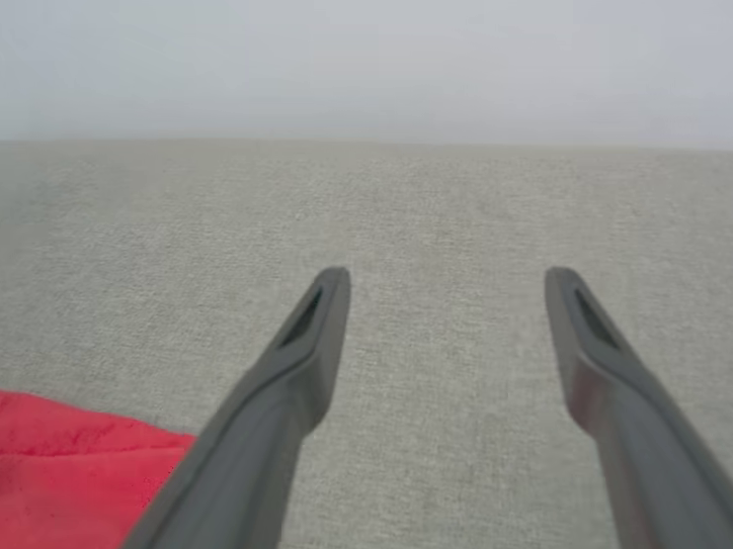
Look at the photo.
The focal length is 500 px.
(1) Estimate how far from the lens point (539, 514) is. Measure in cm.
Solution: 19.8 centimetres or so.
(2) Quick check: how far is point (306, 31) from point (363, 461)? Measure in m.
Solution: approx 0.473 metres
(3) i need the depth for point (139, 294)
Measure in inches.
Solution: Maybe 12.9 inches.
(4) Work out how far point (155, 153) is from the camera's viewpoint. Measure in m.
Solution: Close to 0.484 metres.
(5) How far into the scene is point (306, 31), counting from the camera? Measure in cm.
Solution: Roughly 53.9 centimetres.
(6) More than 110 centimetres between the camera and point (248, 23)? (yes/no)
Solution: No.
